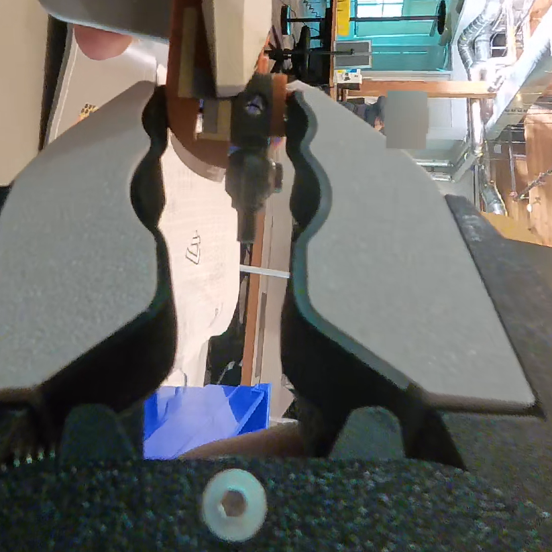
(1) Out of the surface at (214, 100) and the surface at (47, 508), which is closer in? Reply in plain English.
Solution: The surface at (47, 508).
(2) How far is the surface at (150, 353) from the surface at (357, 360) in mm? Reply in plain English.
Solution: About 27 millimeters, straight-line.
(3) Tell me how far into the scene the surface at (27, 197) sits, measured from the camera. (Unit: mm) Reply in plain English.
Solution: Maybe 87 millimeters.
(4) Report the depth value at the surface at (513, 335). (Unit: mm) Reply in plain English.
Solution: I'd estimate 78 millimeters.
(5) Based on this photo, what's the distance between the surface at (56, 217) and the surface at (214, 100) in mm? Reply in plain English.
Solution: Somewhere around 53 millimeters.
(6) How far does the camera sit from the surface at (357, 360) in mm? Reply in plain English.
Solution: 73 millimeters from the camera.
